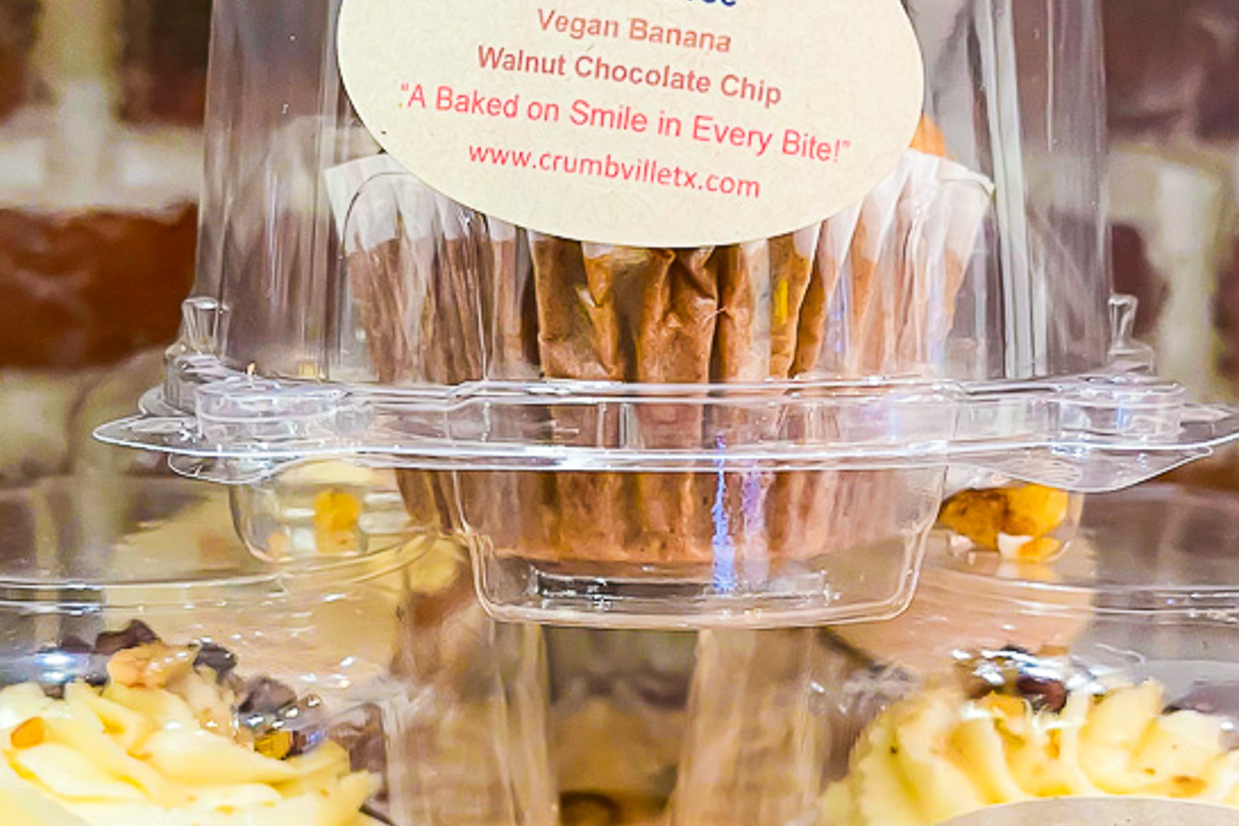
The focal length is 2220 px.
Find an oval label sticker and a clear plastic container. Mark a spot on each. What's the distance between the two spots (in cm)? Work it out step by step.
Oval label sticker: pixel (629, 48), depth ≈ 22.7 cm
Clear plastic container: pixel (661, 148), depth ≈ 22.7 cm
Offset across the image ≈ 1.1 cm
Depth offset = 22.7 - 22.7 = 0.0 cm
Total distance = √(offset across the image² + depth offset²) = √(1.1² + 0.0²) = 1.1 cm
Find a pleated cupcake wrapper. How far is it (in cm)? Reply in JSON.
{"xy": [661, 343], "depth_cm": 23.0}
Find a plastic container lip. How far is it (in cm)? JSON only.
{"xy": [625, 411], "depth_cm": 23.0}
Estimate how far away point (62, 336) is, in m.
0.34
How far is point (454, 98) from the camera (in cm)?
22.9
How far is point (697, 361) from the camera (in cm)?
23.1
